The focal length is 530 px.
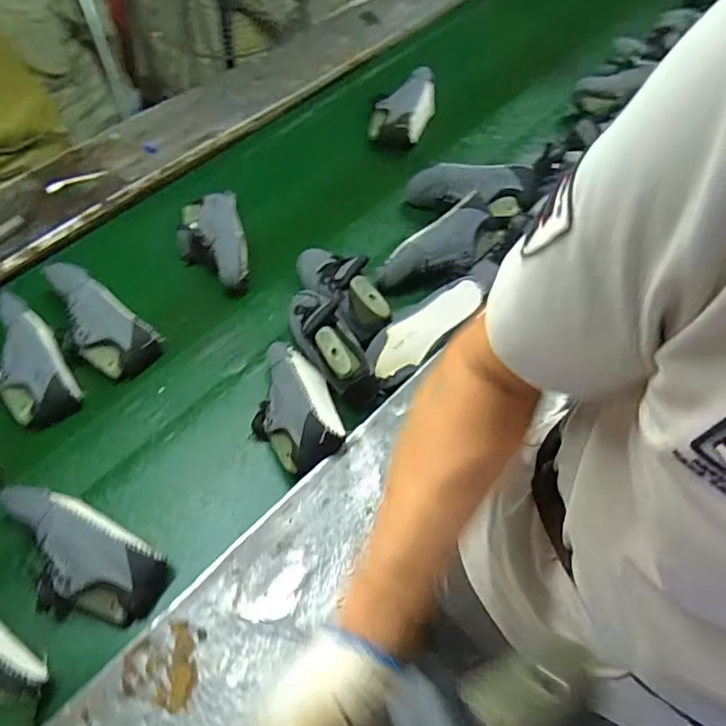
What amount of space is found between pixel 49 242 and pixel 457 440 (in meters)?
1.039

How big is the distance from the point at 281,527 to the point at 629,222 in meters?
0.663

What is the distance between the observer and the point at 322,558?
2.477 ft

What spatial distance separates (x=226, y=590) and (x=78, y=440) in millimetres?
406

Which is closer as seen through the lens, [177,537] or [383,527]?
[383,527]

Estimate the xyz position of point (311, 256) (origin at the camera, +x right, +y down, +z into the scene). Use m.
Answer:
(-0.107, -0.205, 1.061)

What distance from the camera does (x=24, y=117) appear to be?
5.236 feet

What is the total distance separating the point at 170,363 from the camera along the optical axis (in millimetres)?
976

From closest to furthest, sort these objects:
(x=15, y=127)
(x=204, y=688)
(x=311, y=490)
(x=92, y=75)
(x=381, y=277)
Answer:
(x=204, y=688), (x=311, y=490), (x=381, y=277), (x=15, y=127), (x=92, y=75)

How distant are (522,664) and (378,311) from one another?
710 mm

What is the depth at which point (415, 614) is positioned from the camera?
366 mm

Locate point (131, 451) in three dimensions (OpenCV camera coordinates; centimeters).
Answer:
(-41.3, 16.0, 87.9)

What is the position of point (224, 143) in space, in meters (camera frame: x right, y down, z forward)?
(-0.342, -0.524, 1.296)

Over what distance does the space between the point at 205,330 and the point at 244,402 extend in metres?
0.192

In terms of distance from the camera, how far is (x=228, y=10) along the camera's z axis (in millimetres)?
2373

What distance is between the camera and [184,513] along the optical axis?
2.715 ft

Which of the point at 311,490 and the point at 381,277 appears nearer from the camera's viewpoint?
the point at 311,490

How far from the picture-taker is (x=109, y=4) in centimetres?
192.3

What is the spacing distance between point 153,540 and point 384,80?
1.378m

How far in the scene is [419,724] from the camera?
0.276 metres

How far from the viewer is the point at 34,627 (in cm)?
69.2

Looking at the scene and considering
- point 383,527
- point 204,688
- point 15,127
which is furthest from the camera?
point 15,127

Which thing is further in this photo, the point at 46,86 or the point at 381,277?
the point at 46,86
